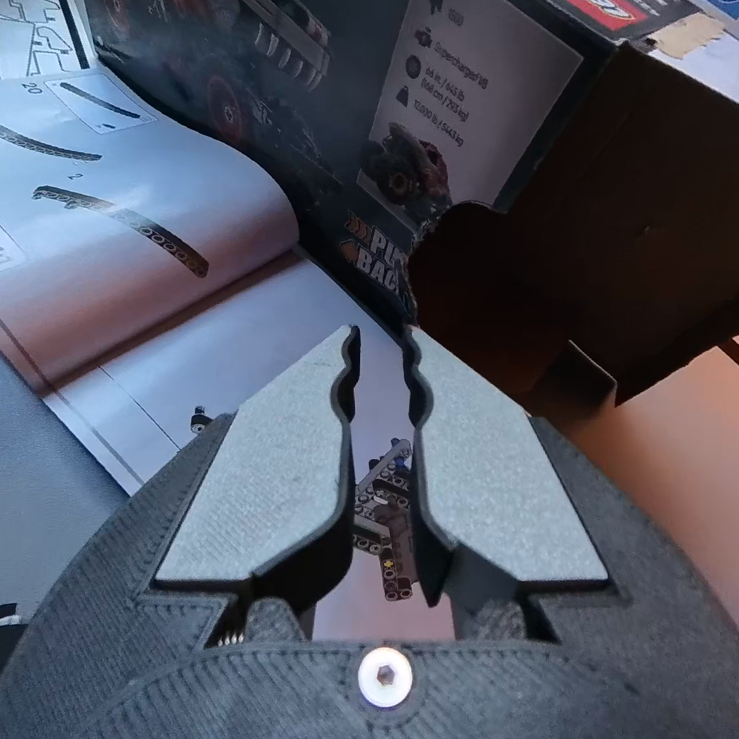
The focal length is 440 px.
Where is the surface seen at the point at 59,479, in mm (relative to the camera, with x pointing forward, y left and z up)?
(156, 107, -38)

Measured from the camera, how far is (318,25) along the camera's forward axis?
0.156 m

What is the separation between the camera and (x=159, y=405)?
0.173 metres

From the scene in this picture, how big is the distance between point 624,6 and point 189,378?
188 millimetres

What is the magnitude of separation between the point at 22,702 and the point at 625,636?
0.240 ft

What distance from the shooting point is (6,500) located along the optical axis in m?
0.149

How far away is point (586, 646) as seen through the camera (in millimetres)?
55

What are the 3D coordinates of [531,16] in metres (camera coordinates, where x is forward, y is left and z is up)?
(0.114, -0.042, 0.091)

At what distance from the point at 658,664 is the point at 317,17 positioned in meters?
0.195

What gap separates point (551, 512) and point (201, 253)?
0.559 feet

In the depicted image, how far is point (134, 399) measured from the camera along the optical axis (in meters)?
0.171

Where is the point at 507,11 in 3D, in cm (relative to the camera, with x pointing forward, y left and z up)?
(11.7, -3.6, 9.5)

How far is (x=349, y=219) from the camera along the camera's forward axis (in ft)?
0.653

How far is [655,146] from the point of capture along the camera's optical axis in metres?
0.175

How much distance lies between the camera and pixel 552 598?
0.201ft

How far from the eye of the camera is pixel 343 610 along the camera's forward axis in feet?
0.511
